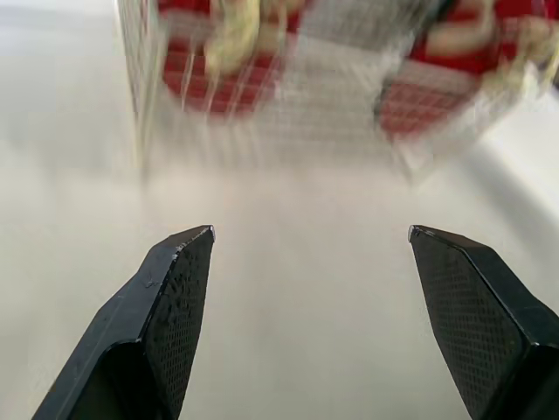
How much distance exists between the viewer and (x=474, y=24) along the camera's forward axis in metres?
0.191

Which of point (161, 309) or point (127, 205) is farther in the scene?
point (127, 205)

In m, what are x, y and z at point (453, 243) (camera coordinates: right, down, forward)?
(0.040, 0.008, 0.079)

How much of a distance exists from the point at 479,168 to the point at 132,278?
1.116 feet

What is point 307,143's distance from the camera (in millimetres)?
250

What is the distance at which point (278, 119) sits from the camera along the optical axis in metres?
0.250

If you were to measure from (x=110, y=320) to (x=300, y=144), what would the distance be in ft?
0.664

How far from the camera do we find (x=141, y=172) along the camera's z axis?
0.606 feet

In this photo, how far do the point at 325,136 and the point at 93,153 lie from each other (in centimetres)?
15.7

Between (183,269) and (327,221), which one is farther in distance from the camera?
(327,221)

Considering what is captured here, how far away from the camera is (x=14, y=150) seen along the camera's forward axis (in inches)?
6.45

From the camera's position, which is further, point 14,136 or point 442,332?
point 14,136

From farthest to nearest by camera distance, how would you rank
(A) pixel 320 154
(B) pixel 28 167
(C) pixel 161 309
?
1. (A) pixel 320 154
2. (B) pixel 28 167
3. (C) pixel 161 309

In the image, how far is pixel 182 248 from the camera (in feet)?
0.245

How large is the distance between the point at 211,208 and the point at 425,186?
180 mm

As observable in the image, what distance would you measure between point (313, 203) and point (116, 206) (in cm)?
11.5

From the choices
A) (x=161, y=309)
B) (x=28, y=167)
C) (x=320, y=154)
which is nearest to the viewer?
(x=161, y=309)

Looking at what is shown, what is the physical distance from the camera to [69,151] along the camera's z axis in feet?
0.573

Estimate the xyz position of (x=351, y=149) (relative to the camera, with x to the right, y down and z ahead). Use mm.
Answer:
(54, -47, 267)

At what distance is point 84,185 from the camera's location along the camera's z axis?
16.8 centimetres

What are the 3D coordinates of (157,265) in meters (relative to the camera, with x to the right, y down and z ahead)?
(-0.025, 0.011, 0.070)

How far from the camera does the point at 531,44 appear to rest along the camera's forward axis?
0.600 ft

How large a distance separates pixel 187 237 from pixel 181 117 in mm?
149
